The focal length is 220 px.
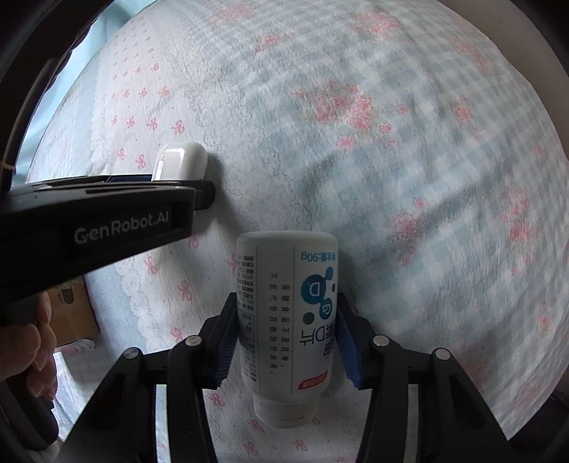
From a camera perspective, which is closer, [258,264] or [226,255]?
[258,264]

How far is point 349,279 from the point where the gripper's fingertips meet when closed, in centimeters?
4.1

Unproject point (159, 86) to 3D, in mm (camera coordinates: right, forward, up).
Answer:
(-121, 143, 151)

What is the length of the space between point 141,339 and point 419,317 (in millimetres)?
218

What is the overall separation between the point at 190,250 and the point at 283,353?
94 millimetres

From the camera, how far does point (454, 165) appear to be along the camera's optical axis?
93 millimetres

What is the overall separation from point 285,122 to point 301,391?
0.476ft

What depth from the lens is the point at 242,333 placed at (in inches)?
3.56

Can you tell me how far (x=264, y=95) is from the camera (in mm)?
122

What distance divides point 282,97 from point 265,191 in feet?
0.213

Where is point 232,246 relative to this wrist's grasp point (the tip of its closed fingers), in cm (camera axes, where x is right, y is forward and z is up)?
(-3.3, 0.0, 3.4)

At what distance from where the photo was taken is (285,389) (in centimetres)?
8.0

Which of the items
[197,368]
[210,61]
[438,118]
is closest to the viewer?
[197,368]

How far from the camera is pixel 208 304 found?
134mm

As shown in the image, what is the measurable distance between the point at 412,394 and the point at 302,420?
72 millimetres

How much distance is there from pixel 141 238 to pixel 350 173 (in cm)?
10.5

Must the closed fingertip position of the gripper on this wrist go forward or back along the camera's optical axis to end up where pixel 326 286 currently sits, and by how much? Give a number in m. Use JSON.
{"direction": "back", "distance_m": 0.044}

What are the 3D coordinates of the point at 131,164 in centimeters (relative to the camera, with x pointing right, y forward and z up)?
(-13.8, 15.1, 7.0)

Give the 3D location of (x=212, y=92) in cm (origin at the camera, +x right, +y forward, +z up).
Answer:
(-5.6, 13.1, 11.5)

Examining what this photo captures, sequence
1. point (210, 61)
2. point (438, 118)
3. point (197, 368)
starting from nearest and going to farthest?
1. point (197, 368)
2. point (438, 118)
3. point (210, 61)

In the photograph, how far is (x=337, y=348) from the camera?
10.9cm

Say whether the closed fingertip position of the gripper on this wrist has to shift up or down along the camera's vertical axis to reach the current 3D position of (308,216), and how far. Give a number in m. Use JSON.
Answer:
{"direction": "up", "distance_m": 0.051}

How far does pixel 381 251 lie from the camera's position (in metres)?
0.107

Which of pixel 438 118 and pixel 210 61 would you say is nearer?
pixel 438 118

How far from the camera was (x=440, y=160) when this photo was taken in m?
0.096

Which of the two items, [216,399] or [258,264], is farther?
[216,399]

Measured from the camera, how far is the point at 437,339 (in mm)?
94
